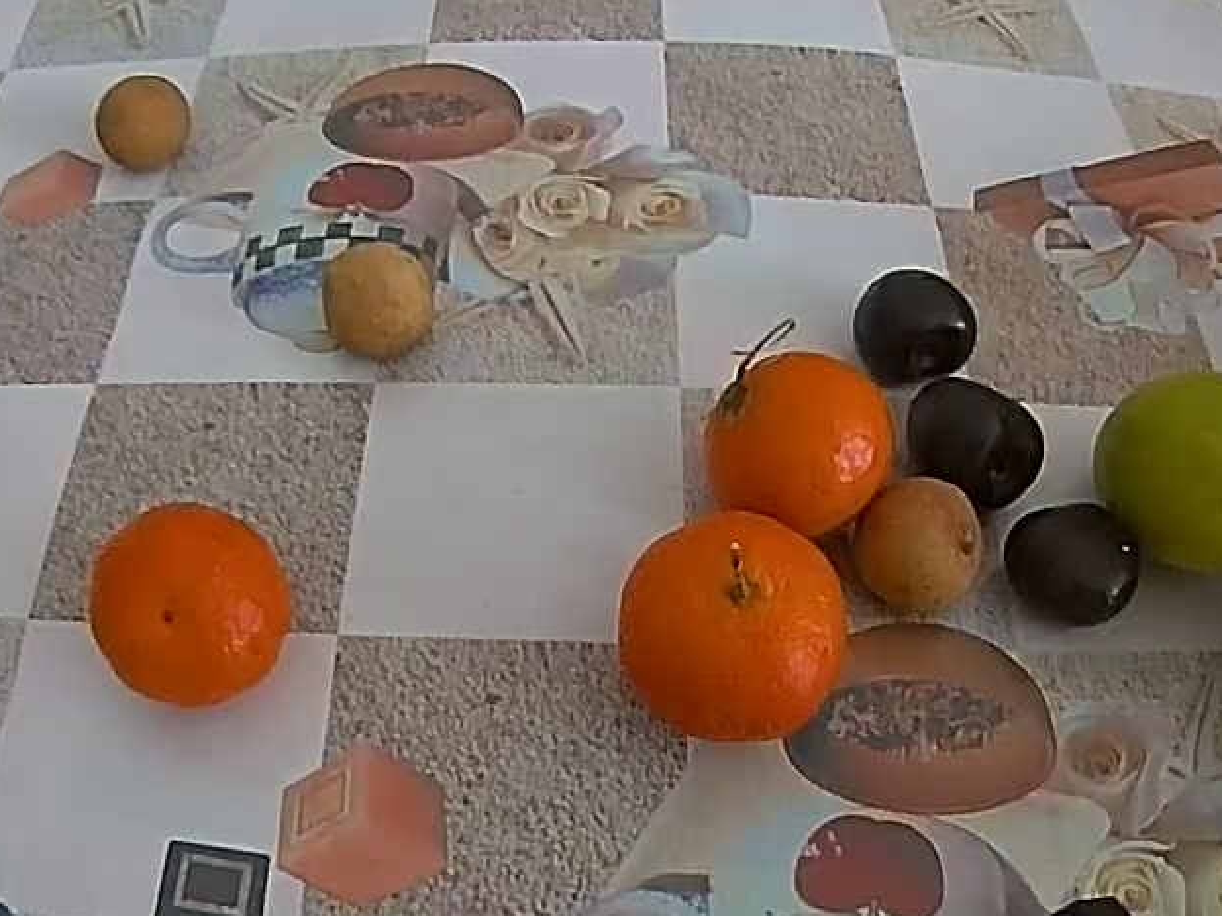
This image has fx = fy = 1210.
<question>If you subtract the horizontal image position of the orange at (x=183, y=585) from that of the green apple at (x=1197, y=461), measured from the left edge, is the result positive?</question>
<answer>yes</answer>
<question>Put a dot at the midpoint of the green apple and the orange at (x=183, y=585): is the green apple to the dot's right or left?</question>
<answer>right</answer>
